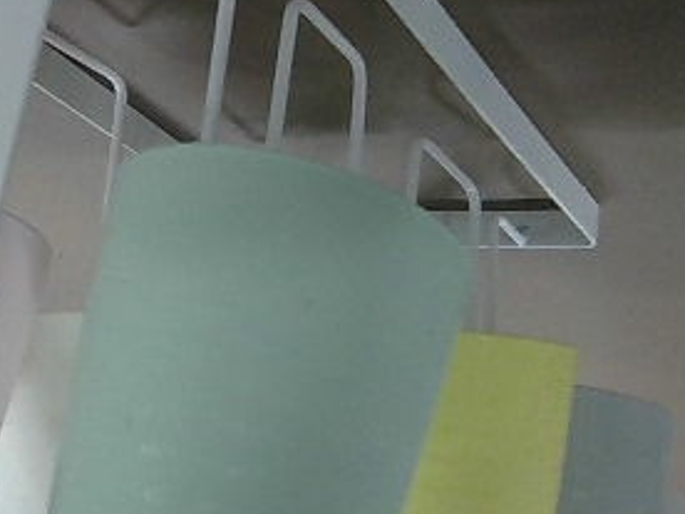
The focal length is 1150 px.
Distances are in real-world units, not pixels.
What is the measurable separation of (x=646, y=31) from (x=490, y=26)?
1.47 inches

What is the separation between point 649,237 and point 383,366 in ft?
0.846

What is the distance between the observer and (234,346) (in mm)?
193

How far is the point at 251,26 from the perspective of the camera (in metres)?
0.315

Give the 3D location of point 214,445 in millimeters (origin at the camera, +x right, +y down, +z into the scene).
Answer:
(-21, 30, 188)

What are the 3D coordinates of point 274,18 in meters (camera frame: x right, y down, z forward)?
(-0.018, -0.064, 0.308)

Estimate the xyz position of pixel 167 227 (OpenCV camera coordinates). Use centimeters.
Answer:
(-3.1, -0.5, 20.2)

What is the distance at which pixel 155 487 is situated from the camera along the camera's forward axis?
0.188 meters

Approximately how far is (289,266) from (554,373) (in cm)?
10.2

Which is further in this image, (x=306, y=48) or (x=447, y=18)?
(x=306, y=48)

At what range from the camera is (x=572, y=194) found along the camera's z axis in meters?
0.383

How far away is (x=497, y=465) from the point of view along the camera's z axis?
267 millimetres

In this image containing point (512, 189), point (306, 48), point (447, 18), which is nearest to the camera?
point (447, 18)

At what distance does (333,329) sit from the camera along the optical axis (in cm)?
19.6

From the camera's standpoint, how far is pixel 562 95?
0.332 meters

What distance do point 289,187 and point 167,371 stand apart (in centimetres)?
3.7

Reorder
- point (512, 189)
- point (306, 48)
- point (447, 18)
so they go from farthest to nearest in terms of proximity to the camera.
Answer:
point (512, 189) → point (306, 48) → point (447, 18)

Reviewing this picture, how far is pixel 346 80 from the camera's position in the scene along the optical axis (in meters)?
0.343

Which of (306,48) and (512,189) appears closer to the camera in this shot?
(306,48)

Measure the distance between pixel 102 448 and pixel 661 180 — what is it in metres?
0.241

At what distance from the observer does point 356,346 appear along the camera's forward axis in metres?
0.198

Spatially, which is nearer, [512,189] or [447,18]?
[447,18]

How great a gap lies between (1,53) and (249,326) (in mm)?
90
